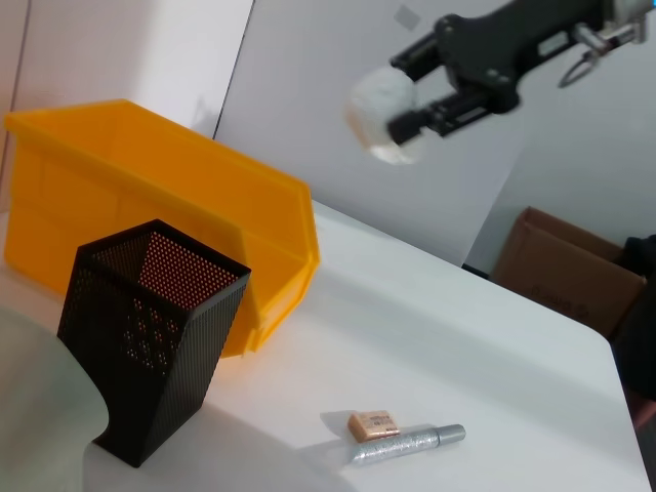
estimated depth of the spot at pixel (597, 152) (millimeters)	2617
the spot at pixel (160, 56) ↔ the spot at pixel (350, 265) distance (millimeters)	305
the spot at pixel (142, 136) vs the spot at pixel (528, 360) closest	spot at pixel (142, 136)
